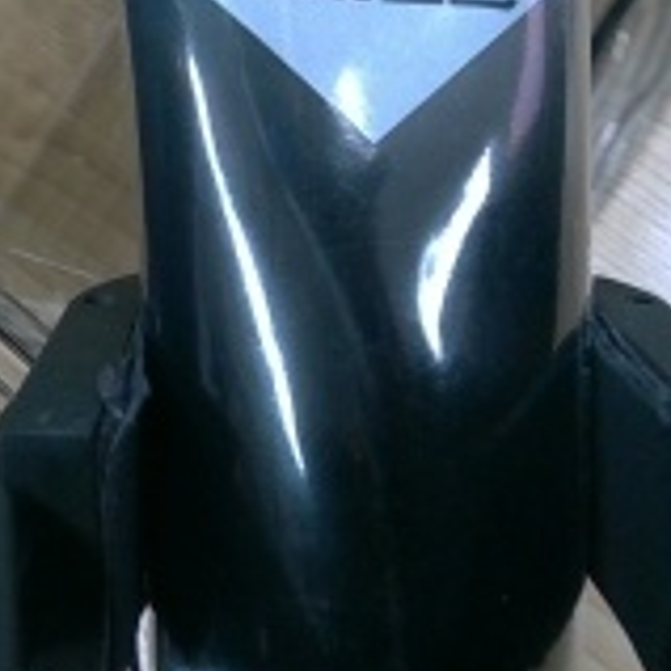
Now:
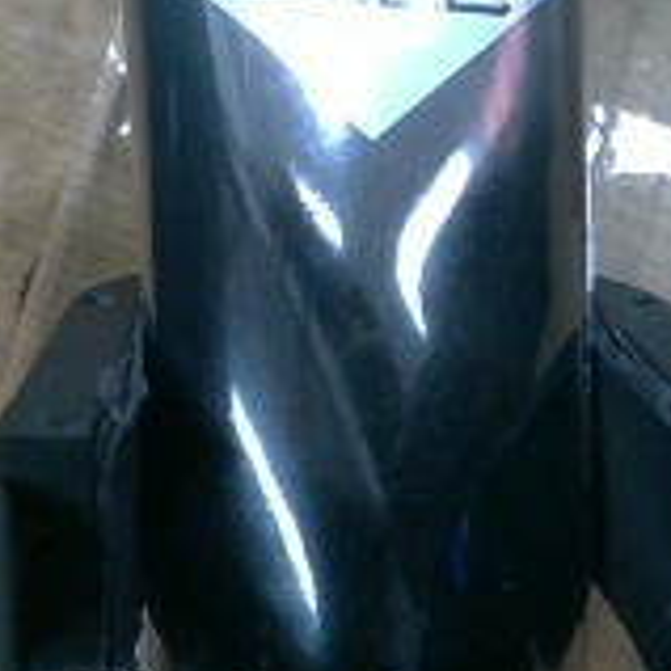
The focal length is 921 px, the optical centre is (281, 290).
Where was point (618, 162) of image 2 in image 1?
hidden
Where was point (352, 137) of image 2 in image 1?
moved
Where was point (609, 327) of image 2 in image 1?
on the gripper
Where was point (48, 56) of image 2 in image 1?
out of view
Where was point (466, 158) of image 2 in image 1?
moved
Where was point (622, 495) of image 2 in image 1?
on the gripper
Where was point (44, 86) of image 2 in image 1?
out of view
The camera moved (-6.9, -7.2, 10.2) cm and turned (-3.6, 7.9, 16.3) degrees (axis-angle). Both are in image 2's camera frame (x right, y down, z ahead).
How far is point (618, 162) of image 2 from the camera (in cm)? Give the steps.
In image 1: hidden, so can't triangulate
Depth by eye: about 13.4 cm
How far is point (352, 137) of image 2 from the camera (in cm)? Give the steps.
In image 1: it moved, so can't triangulate
Depth by eye: about 7.4 cm
